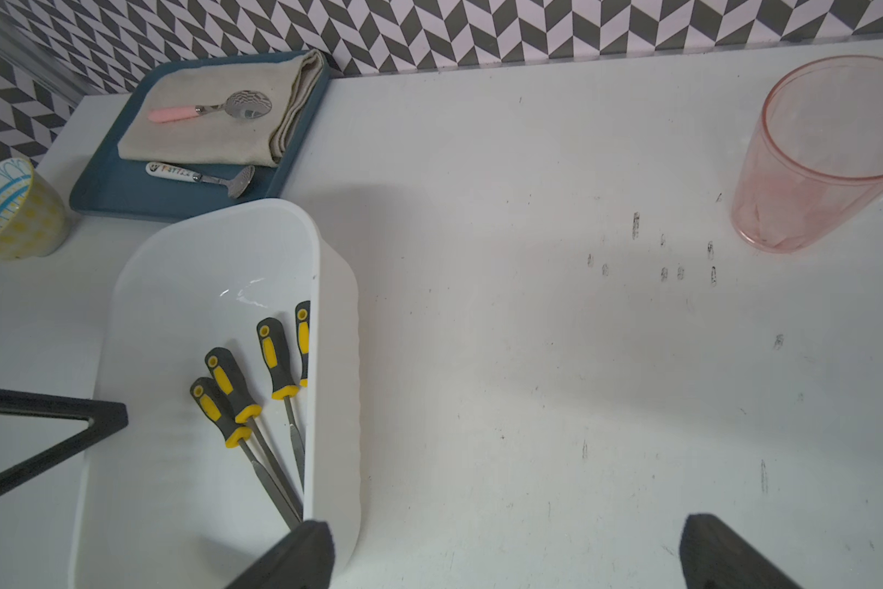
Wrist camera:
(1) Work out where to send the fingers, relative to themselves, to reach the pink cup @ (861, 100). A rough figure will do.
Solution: 20 cm right, 10 cm up, 16 cm forward
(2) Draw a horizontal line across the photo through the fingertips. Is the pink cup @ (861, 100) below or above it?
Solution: above
